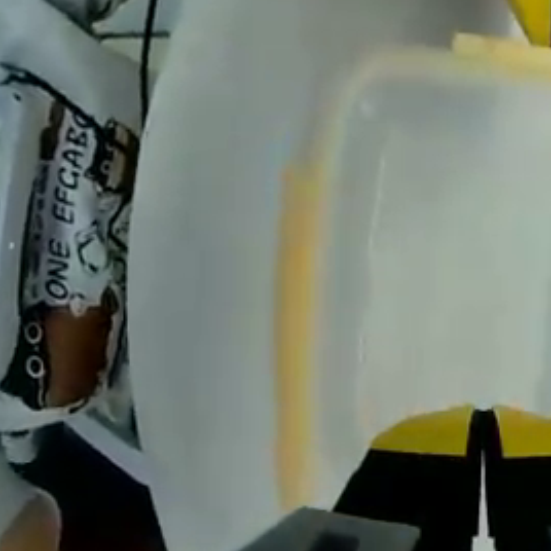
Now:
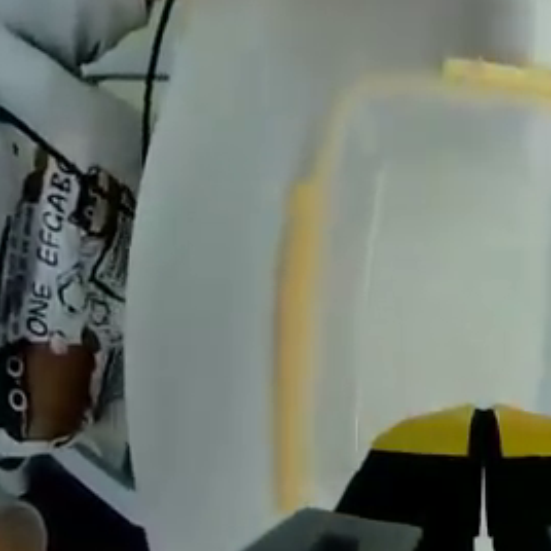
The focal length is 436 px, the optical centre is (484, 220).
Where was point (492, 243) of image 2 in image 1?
[497, 228]
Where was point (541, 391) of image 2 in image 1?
[539, 375]
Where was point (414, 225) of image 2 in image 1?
[418, 207]
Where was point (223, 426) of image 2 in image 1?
[227, 402]
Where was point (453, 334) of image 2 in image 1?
[455, 317]
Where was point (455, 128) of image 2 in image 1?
[463, 106]
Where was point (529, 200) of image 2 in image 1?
[536, 184]
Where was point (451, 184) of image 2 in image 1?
[457, 165]
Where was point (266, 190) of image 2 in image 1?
[266, 167]
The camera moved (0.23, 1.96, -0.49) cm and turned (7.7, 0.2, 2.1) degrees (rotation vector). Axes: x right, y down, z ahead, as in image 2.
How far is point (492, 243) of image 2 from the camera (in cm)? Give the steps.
Match in image 1: (497, 228)
Lens distortion: small
With the camera's turn undone = (497, 228) rotated by (-7.7, -0.2, -2.1) degrees = (497, 287)
Disparity in y = 287 − 243 = 44 px
Pixels from centre = 287 − 220 = 67 px
Depth = (focal length × move down − pixels from centre × move ahead) / disparity = (436 × 1.96 − 67 × (-0.49)) / 44 = (854.56 − (-32.83)) / 44 = 887.39 / 44 = 20.2 cm
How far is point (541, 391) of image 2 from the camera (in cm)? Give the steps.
Match in image 1: (539, 375)
Lens distortion: too large to triangulate
Depth ≈ 19.7 cm
